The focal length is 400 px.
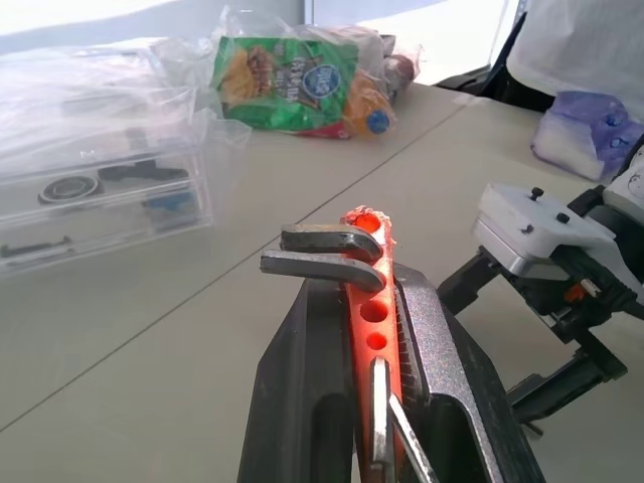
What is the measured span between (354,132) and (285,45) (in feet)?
0.555

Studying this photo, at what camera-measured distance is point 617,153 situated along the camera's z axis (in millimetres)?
478

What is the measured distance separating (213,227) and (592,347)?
30.3 centimetres

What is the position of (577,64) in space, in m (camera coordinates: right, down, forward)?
(0.378, -0.262, 0.577)

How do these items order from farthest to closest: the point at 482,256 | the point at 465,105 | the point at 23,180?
the point at 465,105
the point at 23,180
the point at 482,256

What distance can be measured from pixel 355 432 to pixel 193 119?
315 mm

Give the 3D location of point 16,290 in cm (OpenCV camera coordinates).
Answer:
(-23.7, 3.7, 30.6)

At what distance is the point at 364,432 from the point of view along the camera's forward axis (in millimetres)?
60

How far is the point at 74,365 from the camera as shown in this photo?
253mm

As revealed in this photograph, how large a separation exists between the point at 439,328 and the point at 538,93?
72.9 cm

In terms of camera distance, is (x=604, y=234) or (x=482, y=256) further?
(x=482, y=256)

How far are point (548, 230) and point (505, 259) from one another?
2.4 cm

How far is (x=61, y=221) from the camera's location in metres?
0.317

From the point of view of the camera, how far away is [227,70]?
56.0 cm

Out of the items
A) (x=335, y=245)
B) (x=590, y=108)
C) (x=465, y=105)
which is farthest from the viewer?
(x=465, y=105)

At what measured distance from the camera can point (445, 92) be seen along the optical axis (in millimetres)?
721

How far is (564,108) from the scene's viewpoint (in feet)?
1.603

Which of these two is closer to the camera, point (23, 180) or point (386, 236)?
point (386, 236)

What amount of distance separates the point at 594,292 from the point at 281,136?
43.3 centimetres

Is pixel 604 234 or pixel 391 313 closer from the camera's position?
pixel 391 313

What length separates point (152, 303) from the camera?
297 millimetres

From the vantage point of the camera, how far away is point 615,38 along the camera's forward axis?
53.1cm

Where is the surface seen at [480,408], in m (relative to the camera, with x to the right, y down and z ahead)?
(0.024, 0.025, 0.058)
